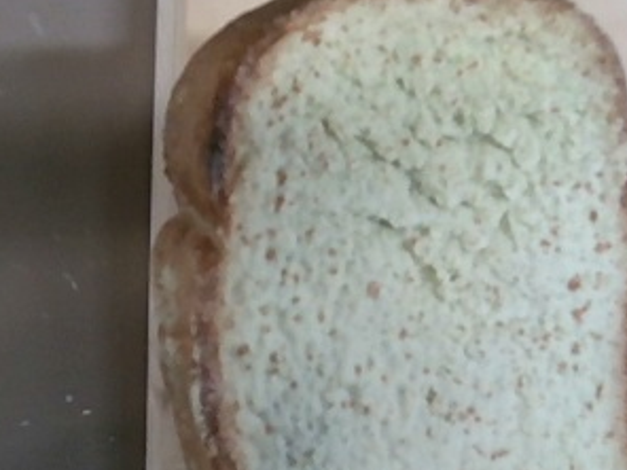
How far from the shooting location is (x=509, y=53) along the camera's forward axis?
153 mm

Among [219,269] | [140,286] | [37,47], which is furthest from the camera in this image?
[140,286]

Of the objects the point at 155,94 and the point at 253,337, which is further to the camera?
the point at 155,94

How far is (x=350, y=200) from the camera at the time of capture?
0.141 meters

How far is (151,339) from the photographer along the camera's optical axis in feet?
0.742

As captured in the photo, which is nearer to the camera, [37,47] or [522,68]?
[522,68]

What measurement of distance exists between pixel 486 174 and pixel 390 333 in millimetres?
34

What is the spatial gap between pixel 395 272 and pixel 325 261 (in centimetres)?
1.4

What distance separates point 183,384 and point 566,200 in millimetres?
82

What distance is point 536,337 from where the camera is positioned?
0.163 meters

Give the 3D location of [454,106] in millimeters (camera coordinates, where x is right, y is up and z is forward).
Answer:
(25, 22, 148)

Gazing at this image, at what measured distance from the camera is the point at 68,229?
0.686 ft

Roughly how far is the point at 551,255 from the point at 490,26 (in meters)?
0.045

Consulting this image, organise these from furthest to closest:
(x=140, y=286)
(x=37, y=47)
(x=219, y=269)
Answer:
(x=140, y=286)
(x=37, y=47)
(x=219, y=269)

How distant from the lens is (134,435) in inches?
9.17

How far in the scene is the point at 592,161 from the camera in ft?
0.537

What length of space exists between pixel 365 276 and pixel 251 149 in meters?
0.030

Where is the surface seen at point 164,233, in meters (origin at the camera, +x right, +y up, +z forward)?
(-0.027, 0.000, 0.152)

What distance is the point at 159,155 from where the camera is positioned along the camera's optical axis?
0.705 feet

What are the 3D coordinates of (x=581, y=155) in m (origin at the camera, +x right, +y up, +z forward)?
(0.053, 0.015, 0.162)

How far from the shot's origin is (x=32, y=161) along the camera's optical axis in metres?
0.200

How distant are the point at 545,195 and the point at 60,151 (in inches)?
4.58
